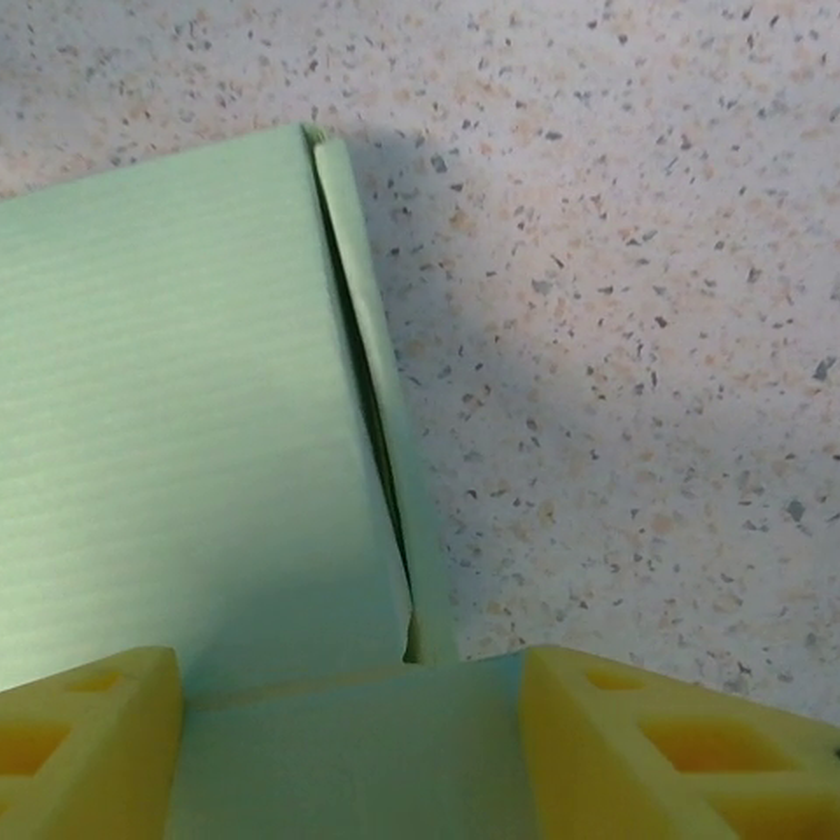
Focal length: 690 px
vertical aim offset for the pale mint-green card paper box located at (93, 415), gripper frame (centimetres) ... 2.2 up
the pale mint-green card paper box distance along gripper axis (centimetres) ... 3.8
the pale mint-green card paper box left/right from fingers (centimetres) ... 4.4 left
